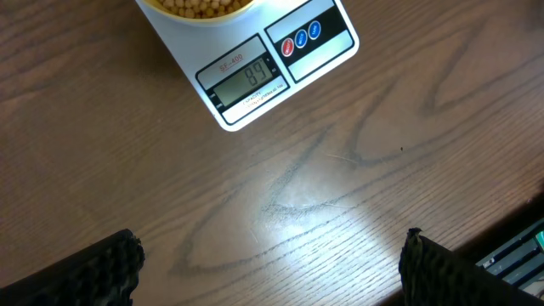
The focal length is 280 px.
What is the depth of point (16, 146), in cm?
25.5
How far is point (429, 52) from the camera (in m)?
0.277
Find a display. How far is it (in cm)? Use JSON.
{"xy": [253, 76], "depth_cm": 24.8}
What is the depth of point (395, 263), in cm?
29.8
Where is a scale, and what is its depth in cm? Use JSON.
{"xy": [250, 59], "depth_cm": 24.4}
